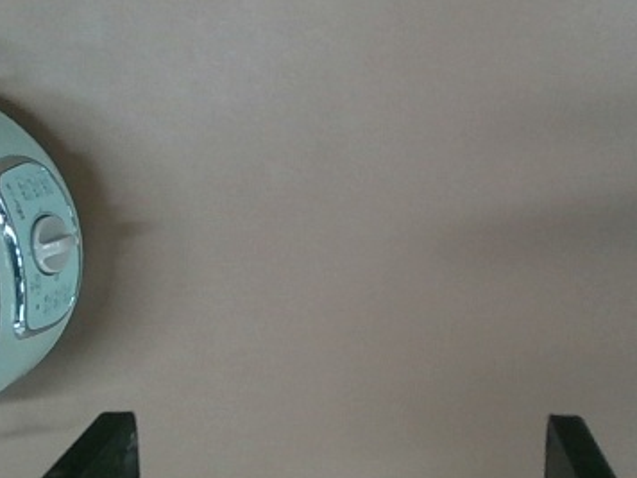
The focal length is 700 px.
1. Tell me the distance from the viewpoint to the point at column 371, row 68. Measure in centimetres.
Roughly 52.2 cm
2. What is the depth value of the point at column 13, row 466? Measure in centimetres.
Roughly 63.2 cm
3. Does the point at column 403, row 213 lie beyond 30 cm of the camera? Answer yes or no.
Yes
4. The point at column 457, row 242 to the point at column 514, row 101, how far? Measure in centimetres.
Roughly 11.9 cm
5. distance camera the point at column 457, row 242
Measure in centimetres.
Roughly 54.4 cm
